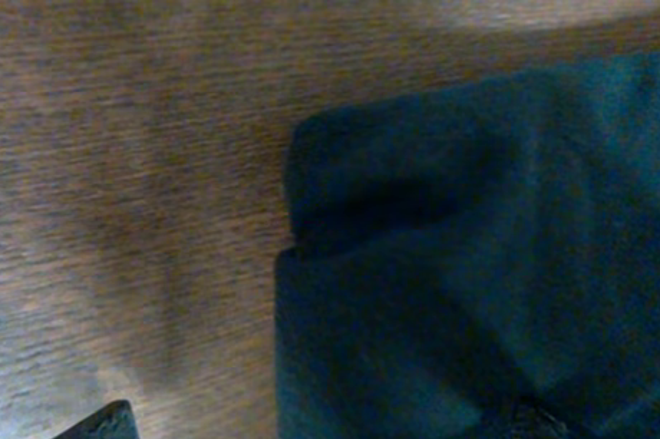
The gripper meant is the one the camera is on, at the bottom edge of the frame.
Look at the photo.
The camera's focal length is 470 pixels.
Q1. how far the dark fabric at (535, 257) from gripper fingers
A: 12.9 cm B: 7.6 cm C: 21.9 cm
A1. B

